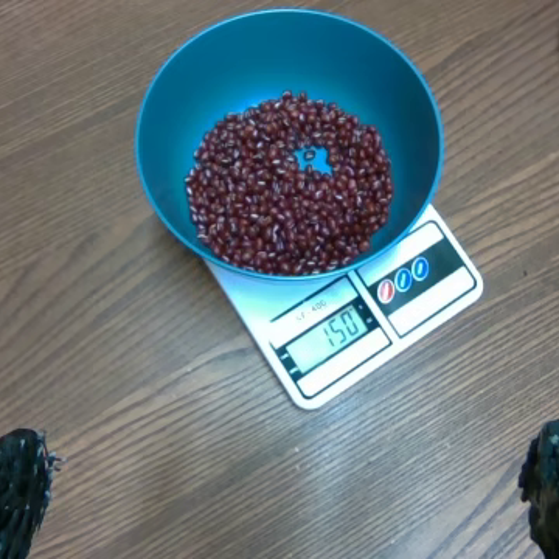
So how far away from us is the scale at column 424, row 288 in this picture? Round it.
=> 34 cm
Please give the horizontal and the vertical move that line up the jaws with the blue bowl at column 162, row 109. Round it.
=> left 8 cm, then up 3 cm
am i left of the scale at column 424, row 288
=> yes
Determine the axial distance between the fingertips and the blue bowl at column 162, row 109. Round it.
=> 23 cm
Moving forward 50 cm along where it's aimed, does the hand stay short of the beans at column 289, row 184?
=> no
